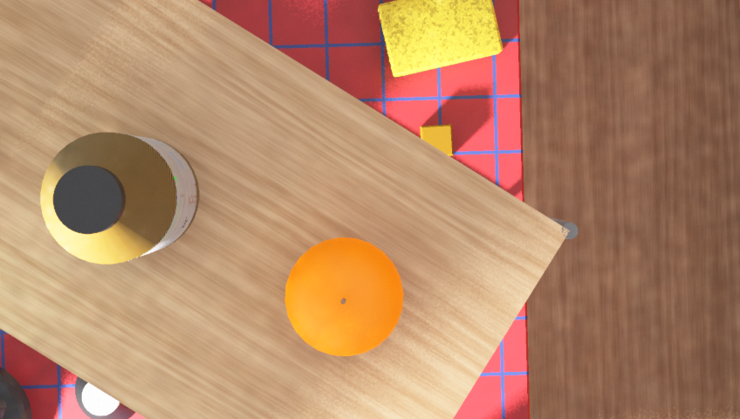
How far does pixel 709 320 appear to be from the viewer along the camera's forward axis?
236.5 cm

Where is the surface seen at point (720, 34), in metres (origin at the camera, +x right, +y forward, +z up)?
(0.461, 2.357, 0.230)

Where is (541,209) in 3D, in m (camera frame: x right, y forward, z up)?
(0.226, 2.362, 0.001)

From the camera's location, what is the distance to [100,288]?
968mm

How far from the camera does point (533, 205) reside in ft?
7.749

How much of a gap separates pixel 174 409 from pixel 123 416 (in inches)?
19.76

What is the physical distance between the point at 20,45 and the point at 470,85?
2.180 ft

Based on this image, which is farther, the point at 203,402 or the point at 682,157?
the point at 682,157

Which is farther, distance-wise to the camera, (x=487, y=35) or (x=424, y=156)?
(x=487, y=35)

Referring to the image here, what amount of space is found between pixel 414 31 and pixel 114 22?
1.957 ft

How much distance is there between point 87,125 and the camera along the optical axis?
966 millimetres

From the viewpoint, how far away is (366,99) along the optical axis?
5.149 ft

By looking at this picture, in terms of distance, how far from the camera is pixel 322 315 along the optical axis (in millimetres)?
913

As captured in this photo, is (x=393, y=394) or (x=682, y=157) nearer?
(x=393, y=394)

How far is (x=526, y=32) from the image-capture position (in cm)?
235.7

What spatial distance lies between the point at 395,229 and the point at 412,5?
1.953 feet

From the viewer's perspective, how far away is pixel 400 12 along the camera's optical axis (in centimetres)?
153.3

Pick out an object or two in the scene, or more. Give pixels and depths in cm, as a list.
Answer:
- sponge (437, 33): 153.3 cm
- cube (439, 137): 154.3 cm
